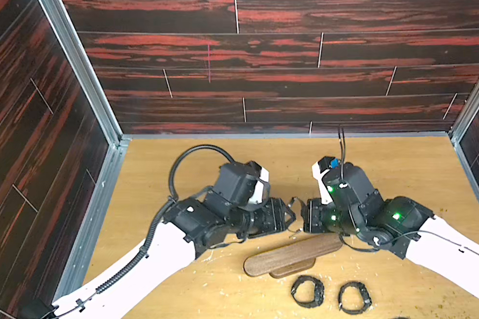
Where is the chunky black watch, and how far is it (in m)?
(319, 296), 0.840 m
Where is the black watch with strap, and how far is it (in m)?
(368, 301), 0.838 m
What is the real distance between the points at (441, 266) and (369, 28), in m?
0.672
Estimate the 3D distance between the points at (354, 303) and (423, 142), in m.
0.631
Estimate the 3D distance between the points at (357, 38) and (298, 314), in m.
0.730
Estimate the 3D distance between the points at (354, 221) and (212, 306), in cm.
48.6
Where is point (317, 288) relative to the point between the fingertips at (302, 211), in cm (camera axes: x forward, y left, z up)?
8.0, -4.2, -19.3
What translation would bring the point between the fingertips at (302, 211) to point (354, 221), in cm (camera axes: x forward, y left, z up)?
-20.5, -6.3, 0.7
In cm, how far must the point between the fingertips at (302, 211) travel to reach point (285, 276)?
22.8
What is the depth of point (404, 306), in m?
0.866
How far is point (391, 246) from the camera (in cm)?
52.0
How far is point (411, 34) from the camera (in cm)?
95.1
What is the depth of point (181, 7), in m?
0.896
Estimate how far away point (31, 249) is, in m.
0.838
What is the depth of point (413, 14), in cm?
91.1
